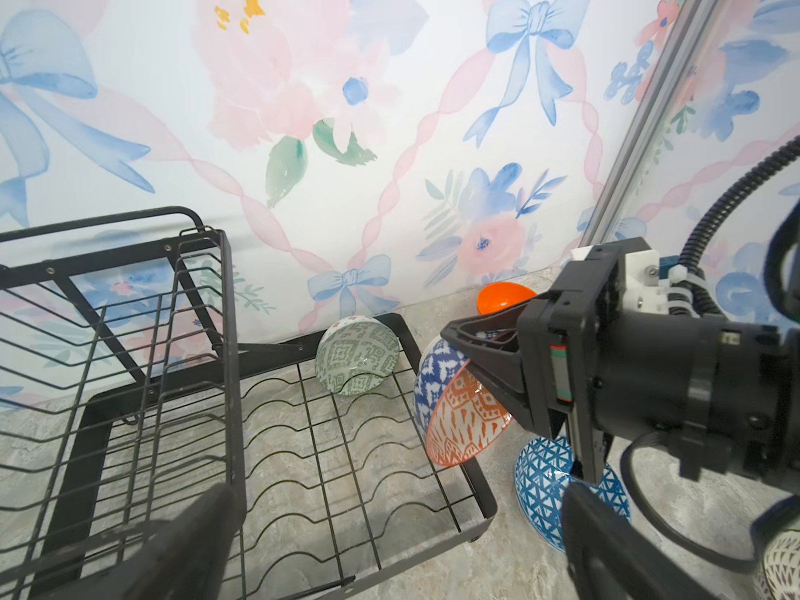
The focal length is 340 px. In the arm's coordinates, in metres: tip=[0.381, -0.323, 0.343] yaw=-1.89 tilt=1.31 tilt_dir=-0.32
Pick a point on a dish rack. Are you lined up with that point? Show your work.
Dish rack: at (214, 490)
Spot straight below the gripper: below the picture
Offset right in the picture ≈ -0.047 m
Offset up in the picture ≈ 0.000 m
Picture right, in the arm's axes = (cos(yaw), sin(yaw)) = (cos(-1.89), sin(-1.89)) = (-0.314, -0.949)
Picture up, in the arm's axes = (-sin(yaw), cos(yaw)) = (0.949, -0.314)
Move = offset right × picture right + offset up × picture up = -0.047 × (-0.314, -0.949) + 0.000 × (0.949, -0.314) = (0.015, 0.045) m
Goal = tip + move = (0.381, -0.323) + (0.015, 0.045) = (0.396, -0.278) m
Distance to move = √(0.015² + 0.045²) = 0.047 m
Lined up (within 0.02 m)? 0.047 ≥ 0.02, so no
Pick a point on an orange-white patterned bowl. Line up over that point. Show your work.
Orange-white patterned bowl: at (461, 415)
Spot straight below the gripper: below the picture
Offset right in the picture ≈ 0.046 m
Offset up in the picture ≈ 0.086 m
Picture right, in the arm's axes = (cos(yaw), sin(yaw)) = (cos(-1.89), sin(-1.89)) = (-0.314, -0.949)
Picture up, in the arm's axes = (-sin(yaw), cos(yaw)) = (0.949, -0.314)
Move = offset right × picture right + offset up × picture up = 0.046 × (-0.314, -0.949) + 0.086 × (0.949, -0.314) = (0.067, -0.071) m
Goal = tip + move = (0.381, -0.323) + (0.067, -0.071) = (0.448, -0.394) m
Distance to move = √(0.067² + (-0.071)²) = 0.098 m
Lined up before the move (within 0.02 m)? 0.098 ≥ 0.02, so no
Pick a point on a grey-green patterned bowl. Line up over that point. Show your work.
Grey-green patterned bowl: at (357, 353)
Spot straight below the gripper: below the picture
Offset right in the picture ≈ -0.049 m
Offset up in the picture ≈ 0.301 m
Picture right, in the arm's axes = (cos(yaw), sin(yaw)) = (cos(-1.89), sin(-1.89)) = (-0.314, -0.949)
Picture up, in the arm's axes = (-sin(yaw), cos(yaw)) = (0.949, -0.314)
Move = offset right × picture right + offset up × picture up = -0.049 × (-0.314, -0.949) + 0.301 × (0.949, -0.314) = (0.301, -0.048) m
Goal = tip + move = (0.381, -0.323) + (0.301, -0.048) = (0.682, -0.371) m
Distance to move = √(0.301² + (-0.048)²) = 0.305 m
Lined up before the move (within 0.02 m)? 0.305 ≥ 0.02, so no
